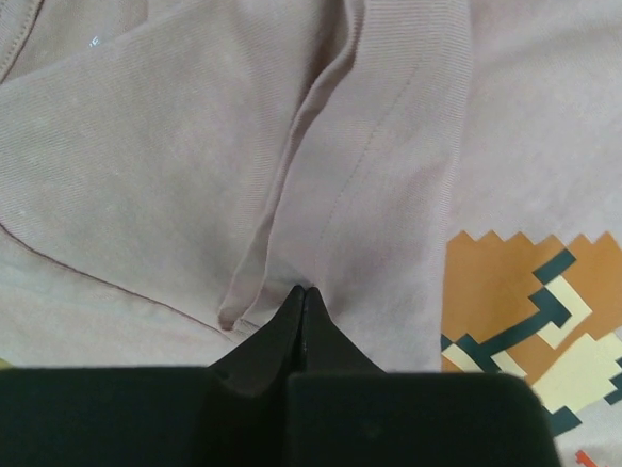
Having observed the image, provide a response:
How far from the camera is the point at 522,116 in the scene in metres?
0.123

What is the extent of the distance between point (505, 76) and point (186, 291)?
125 mm

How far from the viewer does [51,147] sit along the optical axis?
11.7 cm

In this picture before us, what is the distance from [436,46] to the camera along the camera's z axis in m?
0.104

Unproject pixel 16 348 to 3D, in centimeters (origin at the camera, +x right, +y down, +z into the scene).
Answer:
(-12.1, 4.7, 17.1)

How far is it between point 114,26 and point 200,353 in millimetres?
120

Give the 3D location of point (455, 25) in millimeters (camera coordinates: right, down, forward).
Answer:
(35, -51, 102)

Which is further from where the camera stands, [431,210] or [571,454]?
[571,454]

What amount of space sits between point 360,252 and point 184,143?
2.61 inches

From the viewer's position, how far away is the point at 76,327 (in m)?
0.168

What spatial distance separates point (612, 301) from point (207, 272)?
15.1 cm

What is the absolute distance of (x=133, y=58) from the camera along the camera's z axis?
4.31 inches

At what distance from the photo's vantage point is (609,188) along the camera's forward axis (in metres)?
0.133

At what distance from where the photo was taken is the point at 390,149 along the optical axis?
0.125 meters

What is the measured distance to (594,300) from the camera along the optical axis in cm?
15.1

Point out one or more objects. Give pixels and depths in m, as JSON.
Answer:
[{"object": "mauve-pink t-shirt", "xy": [172, 144], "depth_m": 0.124}]

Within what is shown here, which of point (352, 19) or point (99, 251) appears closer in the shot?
point (352, 19)
